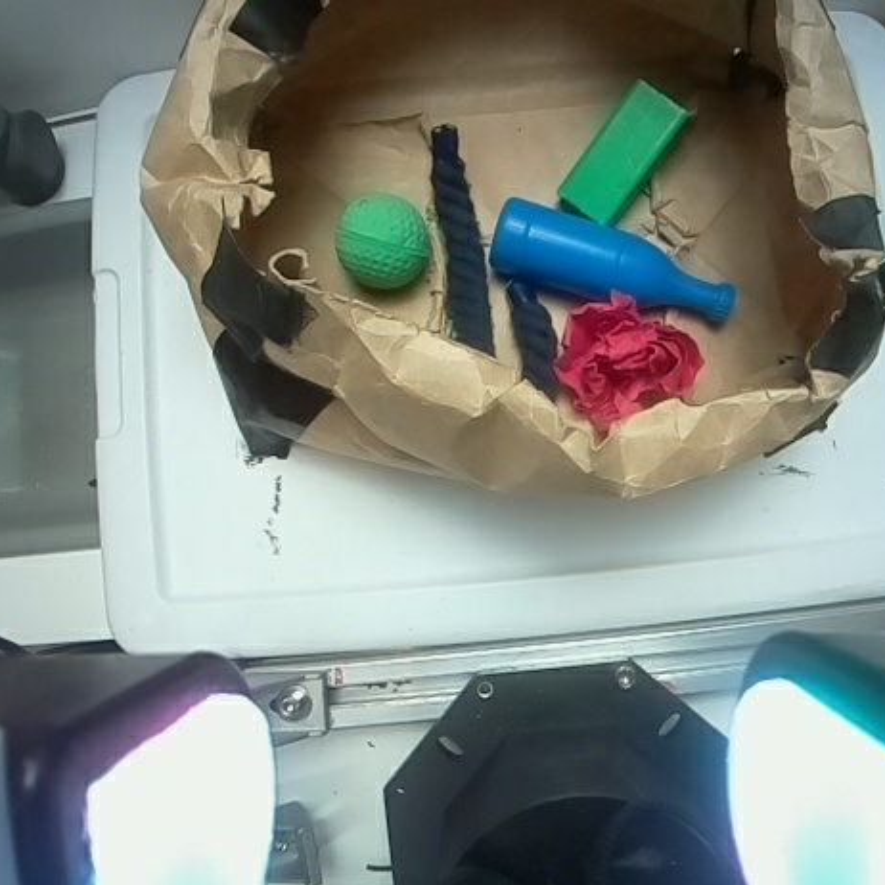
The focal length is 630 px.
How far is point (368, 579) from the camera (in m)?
0.290
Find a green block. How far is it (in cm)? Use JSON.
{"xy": [625, 154], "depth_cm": 28.1}
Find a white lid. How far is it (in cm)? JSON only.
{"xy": [531, 544], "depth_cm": 28.8}
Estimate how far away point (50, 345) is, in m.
0.324
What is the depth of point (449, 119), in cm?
30.4
